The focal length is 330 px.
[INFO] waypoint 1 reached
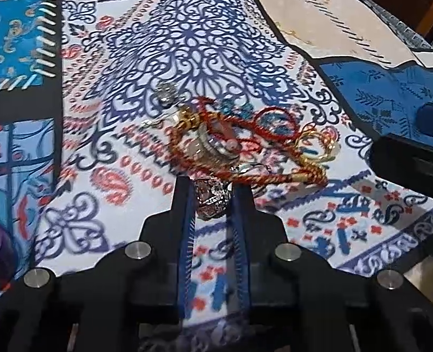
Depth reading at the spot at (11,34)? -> The camera is 19.5 cm from the spot at (11,34).
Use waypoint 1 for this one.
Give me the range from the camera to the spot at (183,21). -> Maybe 18.2 cm.
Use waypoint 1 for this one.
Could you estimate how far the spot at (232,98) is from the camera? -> About 16.3 cm.
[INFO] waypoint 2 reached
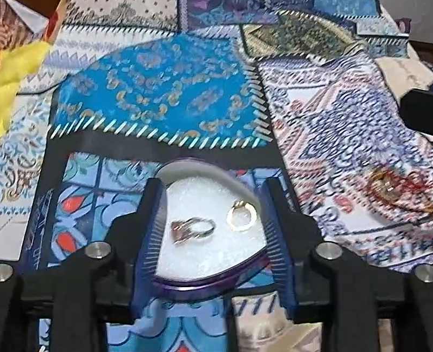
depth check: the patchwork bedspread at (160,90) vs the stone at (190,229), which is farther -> Looks like the patchwork bedspread.
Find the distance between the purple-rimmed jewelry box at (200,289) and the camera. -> Roughly 21.1 cm.
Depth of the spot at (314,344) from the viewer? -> I'd say 17.1 cm.
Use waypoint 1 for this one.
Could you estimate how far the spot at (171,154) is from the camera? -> I'd estimate 14.1 cm.
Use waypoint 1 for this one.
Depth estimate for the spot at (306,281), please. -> 7.5 cm.
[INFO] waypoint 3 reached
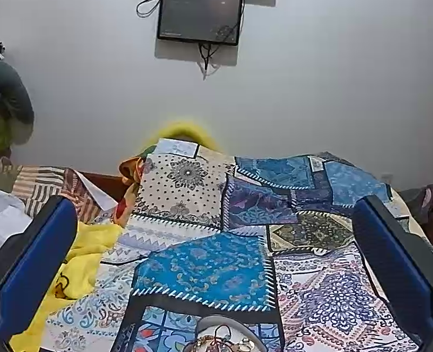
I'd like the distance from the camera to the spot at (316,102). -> Estimated at 170.4 cm.
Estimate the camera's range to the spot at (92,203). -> 112.5 cm from the camera.
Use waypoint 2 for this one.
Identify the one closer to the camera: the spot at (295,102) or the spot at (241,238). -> That would be the spot at (241,238).
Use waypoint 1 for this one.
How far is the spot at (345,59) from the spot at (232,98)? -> It comes to 10.1 cm.
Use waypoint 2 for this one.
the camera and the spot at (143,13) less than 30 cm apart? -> No
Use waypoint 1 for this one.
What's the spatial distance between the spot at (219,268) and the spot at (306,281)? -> I'd say 4.4 cm.
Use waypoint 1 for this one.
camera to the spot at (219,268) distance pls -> Looks like 11.3 cm.
